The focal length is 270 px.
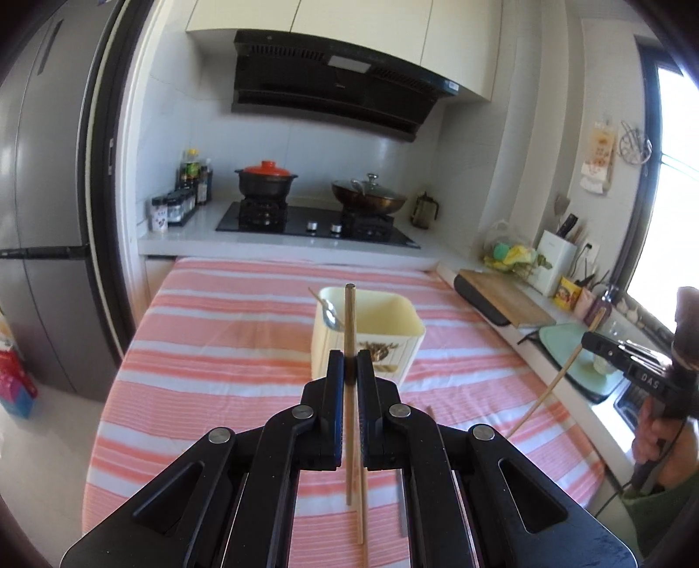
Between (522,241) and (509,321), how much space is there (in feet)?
1.68

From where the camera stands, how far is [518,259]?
34.98 inches

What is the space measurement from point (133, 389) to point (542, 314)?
1004 mm

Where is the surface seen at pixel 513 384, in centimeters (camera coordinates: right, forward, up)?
(37.0, 49.1, -21.2)

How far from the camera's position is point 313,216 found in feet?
3.59

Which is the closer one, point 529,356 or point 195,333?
point 195,333

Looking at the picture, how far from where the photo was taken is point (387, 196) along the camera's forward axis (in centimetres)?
97.7

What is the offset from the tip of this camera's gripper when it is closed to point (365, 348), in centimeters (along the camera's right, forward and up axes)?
(2.5, 24.4, -4.8)

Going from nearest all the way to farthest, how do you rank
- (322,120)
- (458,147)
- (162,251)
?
(162,251) → (322,120) → (458,147)

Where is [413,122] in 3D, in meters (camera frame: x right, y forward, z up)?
(0.316, 1.080, 0.792)

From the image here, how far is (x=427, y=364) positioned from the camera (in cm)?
51.3

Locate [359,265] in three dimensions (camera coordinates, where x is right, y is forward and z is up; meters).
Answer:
(0.040, 0.872, 0.076)

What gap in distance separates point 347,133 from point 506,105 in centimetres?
76.9

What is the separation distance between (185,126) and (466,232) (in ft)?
4.37

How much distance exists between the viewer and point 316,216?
111.8cm

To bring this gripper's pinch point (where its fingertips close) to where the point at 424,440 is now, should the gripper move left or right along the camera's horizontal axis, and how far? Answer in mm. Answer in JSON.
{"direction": "right", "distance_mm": 22}

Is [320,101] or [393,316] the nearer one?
[393,316]

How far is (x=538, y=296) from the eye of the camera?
2.859 feet

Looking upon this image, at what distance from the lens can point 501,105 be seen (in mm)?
809

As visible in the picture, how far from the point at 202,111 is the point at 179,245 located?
0.75 m

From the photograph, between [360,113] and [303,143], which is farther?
[303,143]

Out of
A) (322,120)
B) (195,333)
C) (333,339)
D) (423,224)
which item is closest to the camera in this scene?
(333,339)

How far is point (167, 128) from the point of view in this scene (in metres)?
0.68

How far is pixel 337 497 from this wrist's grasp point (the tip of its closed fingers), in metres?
0.26

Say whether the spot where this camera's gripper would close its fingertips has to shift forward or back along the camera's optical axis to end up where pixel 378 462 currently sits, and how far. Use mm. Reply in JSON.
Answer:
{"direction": "back", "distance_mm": 65}

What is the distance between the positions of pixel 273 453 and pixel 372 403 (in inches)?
1.44

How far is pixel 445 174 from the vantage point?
123.3 cm
